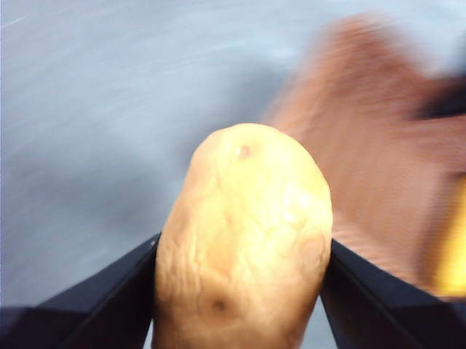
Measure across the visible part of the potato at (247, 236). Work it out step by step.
Physical span ≈ 5.0 cm
Opposite edges: (162, 234), (330, 239)
Span in pixels = √((330 − 162)² + (239 − 234)²) = 168 px
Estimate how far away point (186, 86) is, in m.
0.44
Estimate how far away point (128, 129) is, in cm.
40.2
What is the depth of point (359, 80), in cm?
38.2
